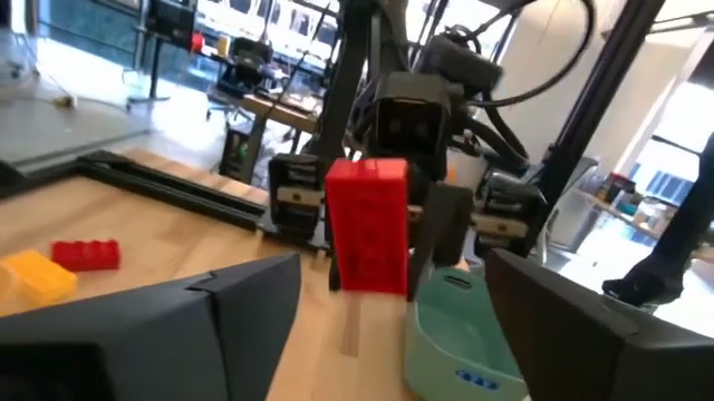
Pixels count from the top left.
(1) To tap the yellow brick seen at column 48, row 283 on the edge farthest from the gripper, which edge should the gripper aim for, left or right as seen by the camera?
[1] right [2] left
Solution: [2] left
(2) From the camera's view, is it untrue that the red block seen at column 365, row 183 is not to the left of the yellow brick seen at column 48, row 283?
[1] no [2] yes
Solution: [1] no
